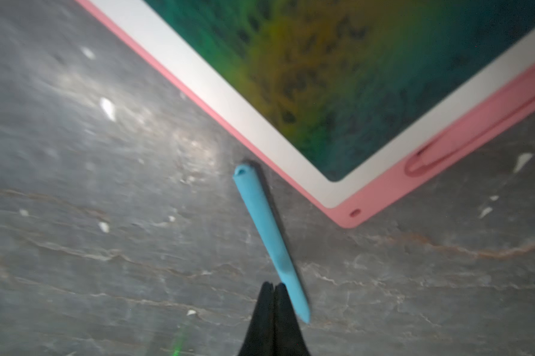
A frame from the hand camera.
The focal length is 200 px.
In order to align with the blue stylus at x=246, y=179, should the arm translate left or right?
To line up with the blue stylus at x=246, y=179, the gripper must shift left.
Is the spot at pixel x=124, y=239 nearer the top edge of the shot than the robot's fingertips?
Yes.
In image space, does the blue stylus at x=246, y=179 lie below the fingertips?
No.
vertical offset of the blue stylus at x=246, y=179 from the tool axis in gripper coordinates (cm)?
The gripper's vertical error to the blue stylus at x=246, y=179, expressed in its own frame, is 5.3 centimeters up.
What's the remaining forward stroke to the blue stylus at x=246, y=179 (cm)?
The approach depth from the fingertips to the blue stylus at x=246, y=179 is about 0.5 centimeters.
